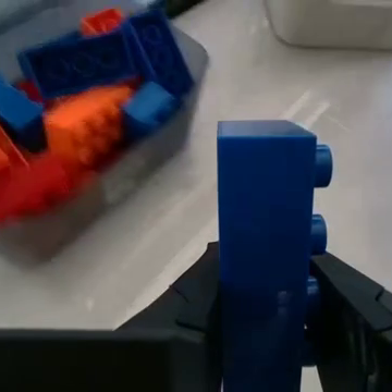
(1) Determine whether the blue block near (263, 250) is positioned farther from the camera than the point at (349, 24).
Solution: no
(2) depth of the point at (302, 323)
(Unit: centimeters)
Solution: ~7.8 cm
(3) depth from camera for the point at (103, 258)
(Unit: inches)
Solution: ~10.2 in
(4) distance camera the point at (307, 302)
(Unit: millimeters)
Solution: ~84 mm
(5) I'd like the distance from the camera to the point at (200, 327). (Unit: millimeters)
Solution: ~61 mm
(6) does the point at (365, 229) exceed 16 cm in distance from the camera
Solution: yes
